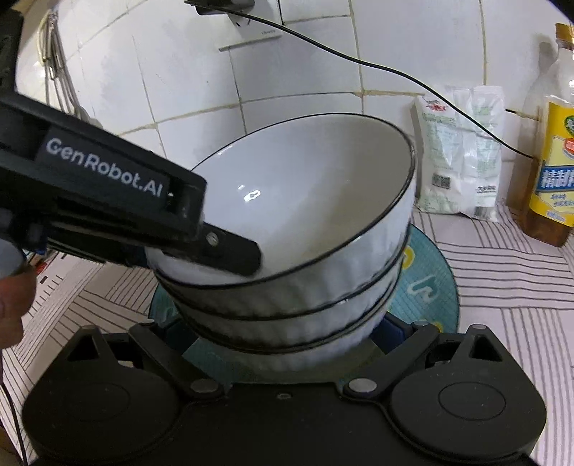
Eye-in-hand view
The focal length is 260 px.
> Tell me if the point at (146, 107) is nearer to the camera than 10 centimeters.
No
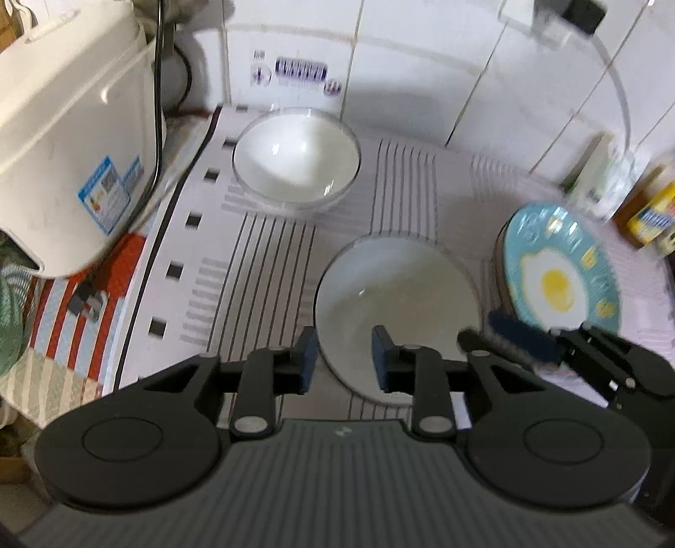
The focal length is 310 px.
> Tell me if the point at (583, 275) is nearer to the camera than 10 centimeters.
No
